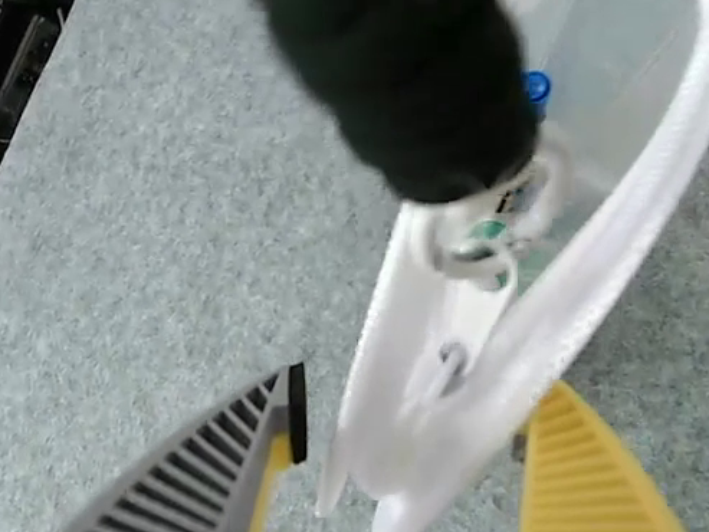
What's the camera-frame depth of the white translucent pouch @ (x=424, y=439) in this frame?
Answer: 0.148 meters
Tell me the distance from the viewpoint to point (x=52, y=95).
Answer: 0.456 meters
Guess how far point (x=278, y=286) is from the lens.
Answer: 0.346 meters
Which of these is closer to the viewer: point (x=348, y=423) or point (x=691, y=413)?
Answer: Point (x=348, y=423)
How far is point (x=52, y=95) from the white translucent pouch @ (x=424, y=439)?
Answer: 0.415 meters
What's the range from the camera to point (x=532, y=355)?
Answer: 0.132 meters
